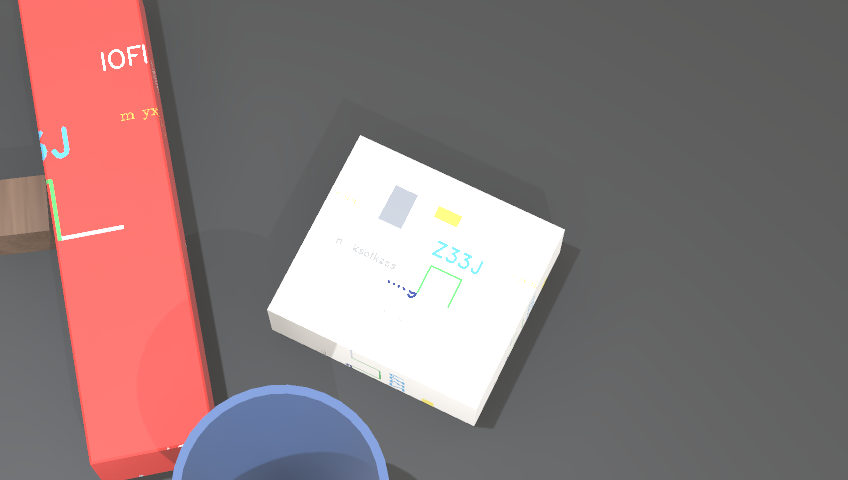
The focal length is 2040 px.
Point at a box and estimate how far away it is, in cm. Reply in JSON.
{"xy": [416, 279], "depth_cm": 74.8}
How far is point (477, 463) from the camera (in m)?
0.757
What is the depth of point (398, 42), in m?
0.809
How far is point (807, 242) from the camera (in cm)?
78.4
